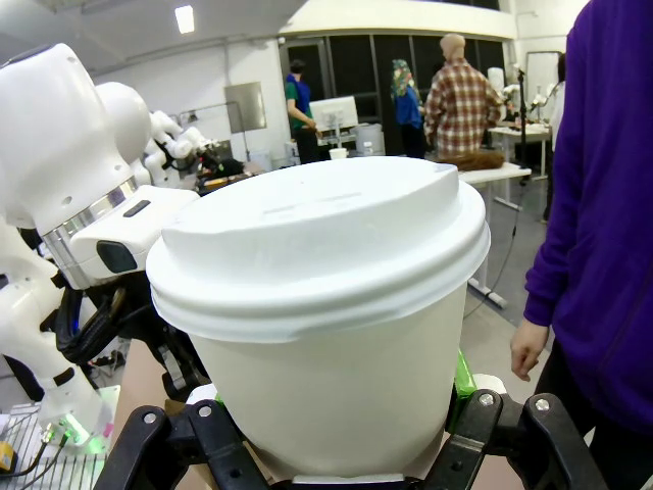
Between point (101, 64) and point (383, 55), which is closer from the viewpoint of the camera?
point (101, 64)

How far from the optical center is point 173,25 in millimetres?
3773

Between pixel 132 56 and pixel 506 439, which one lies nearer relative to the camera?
pixel 506 439

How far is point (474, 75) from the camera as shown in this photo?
219.4 cm

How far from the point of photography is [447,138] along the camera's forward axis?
2.35 m

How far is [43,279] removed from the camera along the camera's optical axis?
0.61m

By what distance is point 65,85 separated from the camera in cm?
18.4

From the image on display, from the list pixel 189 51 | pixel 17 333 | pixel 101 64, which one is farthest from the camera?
pixel 189 51

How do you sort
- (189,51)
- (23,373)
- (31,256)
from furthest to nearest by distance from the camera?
1. (189,51)
2. (23,373)
3. (31,256)

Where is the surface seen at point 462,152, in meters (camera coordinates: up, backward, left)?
(0.656, -2.262, -0.888)

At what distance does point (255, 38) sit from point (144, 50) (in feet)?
6.13

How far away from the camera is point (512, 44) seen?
6.21m

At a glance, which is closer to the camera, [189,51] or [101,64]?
[101,64]

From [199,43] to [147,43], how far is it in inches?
44.12

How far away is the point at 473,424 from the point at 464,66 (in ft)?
8.54

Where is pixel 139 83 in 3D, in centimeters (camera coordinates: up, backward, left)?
(281.0, -517.2, 309.2)

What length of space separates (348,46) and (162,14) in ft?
12.14

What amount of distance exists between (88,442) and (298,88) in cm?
410.3

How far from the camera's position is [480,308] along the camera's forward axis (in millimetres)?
2173

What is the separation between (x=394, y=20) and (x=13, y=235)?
269.06 inches

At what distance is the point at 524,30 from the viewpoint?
566.2 cm

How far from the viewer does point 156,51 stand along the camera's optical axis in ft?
16.44

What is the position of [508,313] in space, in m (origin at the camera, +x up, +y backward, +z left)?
(-0.377, -2.115, -1.135)
